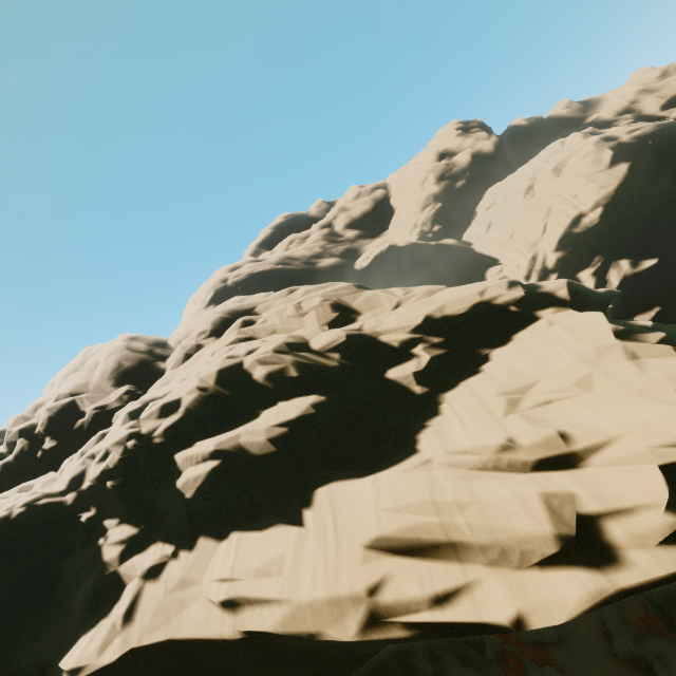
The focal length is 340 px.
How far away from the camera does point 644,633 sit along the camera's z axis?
697 inches

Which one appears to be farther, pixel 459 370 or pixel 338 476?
pixel 459 370

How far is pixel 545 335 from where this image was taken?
37.1 ft

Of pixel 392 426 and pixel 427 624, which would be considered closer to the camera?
pixel 427 624

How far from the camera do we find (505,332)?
41.0 ft

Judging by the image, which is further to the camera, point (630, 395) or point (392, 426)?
point (392, 426)

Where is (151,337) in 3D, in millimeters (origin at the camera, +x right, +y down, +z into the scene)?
(-13220, -37, 23969)

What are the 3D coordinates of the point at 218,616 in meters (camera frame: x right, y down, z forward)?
(-3.04, 7.06, 8.58)

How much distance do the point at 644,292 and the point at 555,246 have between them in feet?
40.4

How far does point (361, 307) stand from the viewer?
54.6 feet

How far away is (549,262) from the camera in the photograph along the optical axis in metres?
48.8

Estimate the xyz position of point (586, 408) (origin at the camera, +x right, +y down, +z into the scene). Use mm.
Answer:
(6158, 1739, 8367)

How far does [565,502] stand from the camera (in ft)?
21.3

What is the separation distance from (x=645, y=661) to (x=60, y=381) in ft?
122

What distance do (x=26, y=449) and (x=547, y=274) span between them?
59.0 m

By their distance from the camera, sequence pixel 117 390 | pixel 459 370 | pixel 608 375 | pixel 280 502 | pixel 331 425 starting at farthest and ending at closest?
pixel 117 390, pixel 459 370, pixel 331 425, pixel 280 502, pixel 608 375

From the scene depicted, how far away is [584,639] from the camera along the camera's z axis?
813 inches

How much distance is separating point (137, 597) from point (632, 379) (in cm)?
1498

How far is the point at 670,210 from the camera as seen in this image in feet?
151

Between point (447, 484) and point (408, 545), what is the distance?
159cm

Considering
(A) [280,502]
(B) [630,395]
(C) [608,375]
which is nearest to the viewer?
(B) [630,395]

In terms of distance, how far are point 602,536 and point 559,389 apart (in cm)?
412

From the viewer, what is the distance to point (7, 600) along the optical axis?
1178 centimetres
